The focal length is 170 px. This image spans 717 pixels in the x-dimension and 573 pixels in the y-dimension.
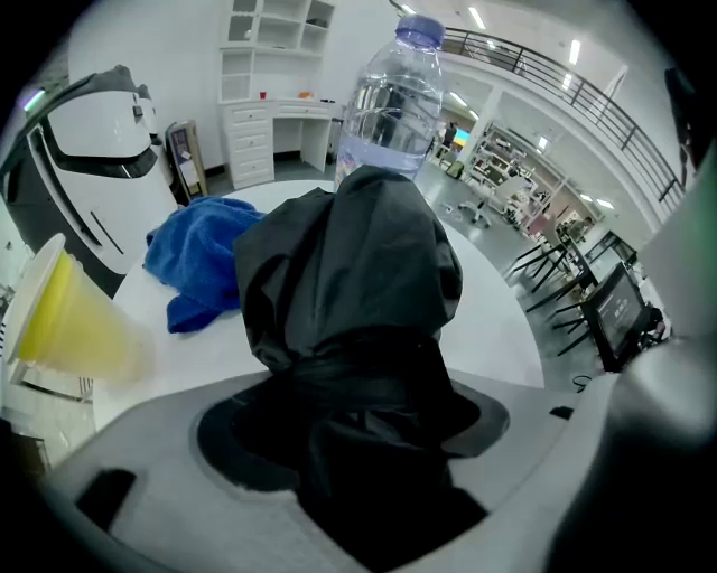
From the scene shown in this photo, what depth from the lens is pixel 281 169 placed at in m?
1.592

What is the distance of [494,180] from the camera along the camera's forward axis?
2.912 meters

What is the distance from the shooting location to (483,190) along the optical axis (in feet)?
5.994

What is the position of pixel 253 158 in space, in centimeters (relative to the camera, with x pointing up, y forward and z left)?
(111.1, 112.0, 91.8)

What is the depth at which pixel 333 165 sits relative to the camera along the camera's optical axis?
1924 millimetres

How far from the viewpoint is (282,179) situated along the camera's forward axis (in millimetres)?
1471

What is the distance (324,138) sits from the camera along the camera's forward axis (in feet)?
4.753

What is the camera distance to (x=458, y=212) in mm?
2091

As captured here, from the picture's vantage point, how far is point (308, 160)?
1.812 meters

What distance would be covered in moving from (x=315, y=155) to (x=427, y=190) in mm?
1636

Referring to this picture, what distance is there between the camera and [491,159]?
2.856 meters

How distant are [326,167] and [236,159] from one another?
1.102 m

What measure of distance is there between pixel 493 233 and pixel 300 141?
2959 mm

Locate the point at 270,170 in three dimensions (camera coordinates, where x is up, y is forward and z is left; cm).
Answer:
(110.2, 132.1, 84.7)

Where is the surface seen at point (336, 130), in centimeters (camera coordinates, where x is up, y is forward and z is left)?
(185.7, 158.4, 27.3)
